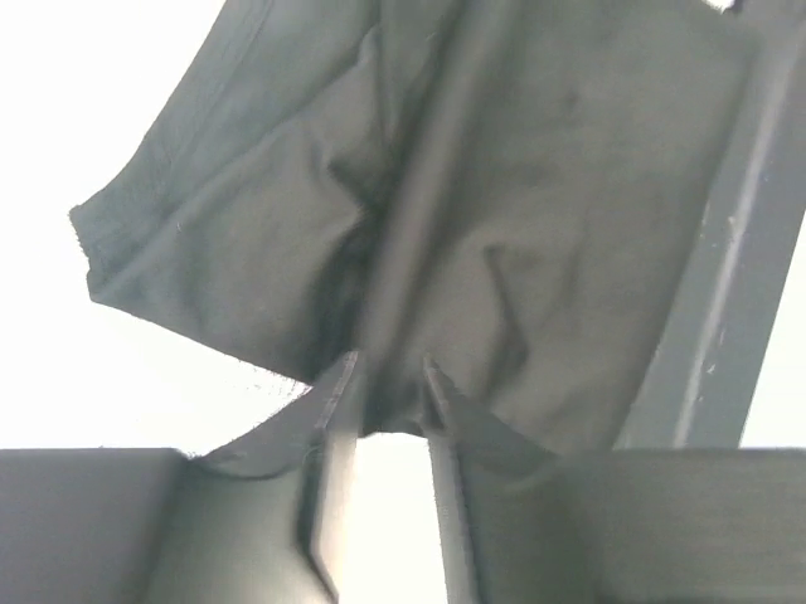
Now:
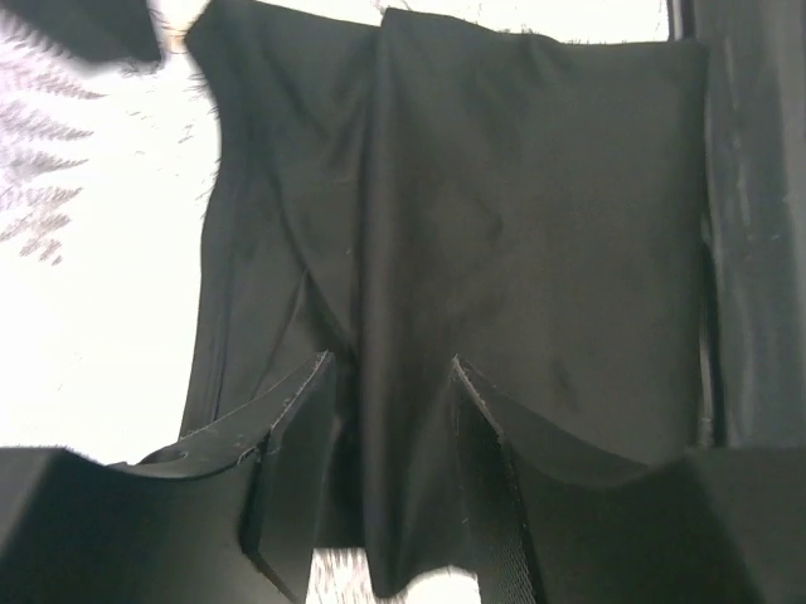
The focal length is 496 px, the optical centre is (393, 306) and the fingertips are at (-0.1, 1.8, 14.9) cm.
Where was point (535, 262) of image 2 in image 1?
[589, 151]
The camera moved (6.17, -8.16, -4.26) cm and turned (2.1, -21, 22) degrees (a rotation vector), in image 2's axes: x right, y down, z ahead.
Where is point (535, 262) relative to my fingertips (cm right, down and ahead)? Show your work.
Match in image 1: (589, 151)
Lens distortion: small
Without the rotation = (589, 151) rotated by (-2.1, 21, -22) degrees = (742, 25)
Shift in y = 25 − 262 = -237 px
Pixels from centre = 25 − 306 = -281 px
Depth = (focal length × move down − pixels from centre × move ahead) / shift = (496 × (-8.16) − (-281) × (-4.26)) / (-237) = (-4047.36 − 1197.06) / (-237) = -5244.42 / (-237) = 22.1 cm
Right of the camera = (x − centre x) × depth / focal length = (535 − 393) × 22.1 / 496 = 6.3 cm
Down from the camera = (y − centre y) × depth / focal length = (262 − 306) × 22.1 / 496 = -2.0 cm
Offset = (right, down, depth) − fingertips = (6.3, -2.0, 22.1) − (-0.1, 1.8, 14.9) = (6.4, -3.8, 7.2) cm
Between the fingers? no
